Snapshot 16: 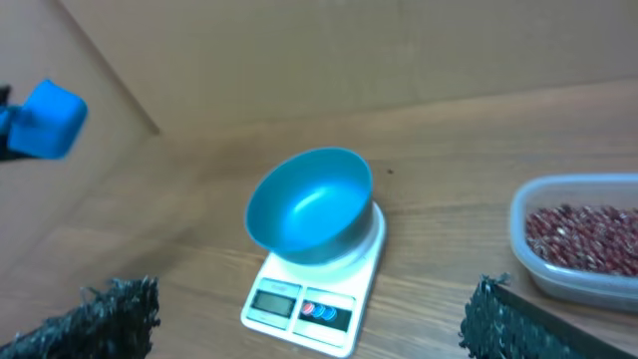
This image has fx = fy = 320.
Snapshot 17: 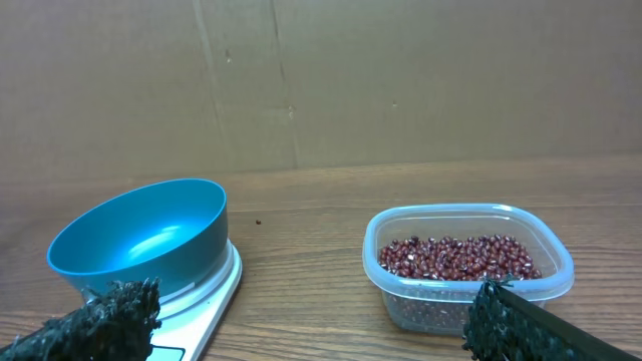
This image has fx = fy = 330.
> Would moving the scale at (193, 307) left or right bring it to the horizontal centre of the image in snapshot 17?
Right.
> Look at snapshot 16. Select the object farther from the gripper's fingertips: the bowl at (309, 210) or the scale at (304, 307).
The bowl.
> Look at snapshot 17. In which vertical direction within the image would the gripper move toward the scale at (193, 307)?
Down.
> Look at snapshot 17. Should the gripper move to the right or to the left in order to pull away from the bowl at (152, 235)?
Right.
